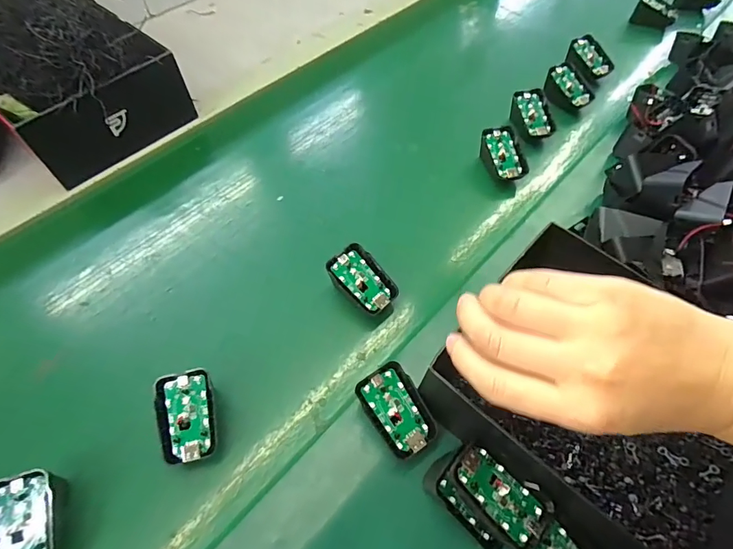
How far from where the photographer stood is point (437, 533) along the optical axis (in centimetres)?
31.6

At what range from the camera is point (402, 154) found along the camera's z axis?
681 millimetres

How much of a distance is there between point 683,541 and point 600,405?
218 mm

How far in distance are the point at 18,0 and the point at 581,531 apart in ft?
2.229

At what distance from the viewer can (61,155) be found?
440mm

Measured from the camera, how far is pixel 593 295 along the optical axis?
18.6cm

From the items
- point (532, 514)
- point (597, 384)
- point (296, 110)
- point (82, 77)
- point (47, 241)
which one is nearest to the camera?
point (597, 384)

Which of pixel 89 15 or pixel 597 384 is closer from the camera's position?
pixel 597 384

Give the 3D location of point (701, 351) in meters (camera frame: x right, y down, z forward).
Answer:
(0.147, 0.033, 0.182)

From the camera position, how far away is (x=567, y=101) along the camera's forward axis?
0.563m

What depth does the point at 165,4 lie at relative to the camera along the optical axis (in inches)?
25.78

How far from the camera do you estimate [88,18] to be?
16.48 inches

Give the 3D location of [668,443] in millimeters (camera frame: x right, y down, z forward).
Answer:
(252, 141, 347)

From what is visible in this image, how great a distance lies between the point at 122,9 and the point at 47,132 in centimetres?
28.9

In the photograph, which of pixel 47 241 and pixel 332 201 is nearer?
pixel 47 241

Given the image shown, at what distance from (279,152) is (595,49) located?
474 millimetres

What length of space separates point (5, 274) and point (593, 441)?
0.577 metres

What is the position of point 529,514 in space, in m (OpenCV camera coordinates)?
(0.112, 0.163, 0.285)

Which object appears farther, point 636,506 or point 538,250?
point 538,250

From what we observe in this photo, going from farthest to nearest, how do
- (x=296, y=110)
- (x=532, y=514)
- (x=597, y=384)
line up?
(x=296, y=110) > (x=532, y=514) > (x=597, y=384)

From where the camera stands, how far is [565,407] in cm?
18.2

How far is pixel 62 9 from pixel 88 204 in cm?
19.4

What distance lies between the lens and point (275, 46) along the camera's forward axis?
0.632 m
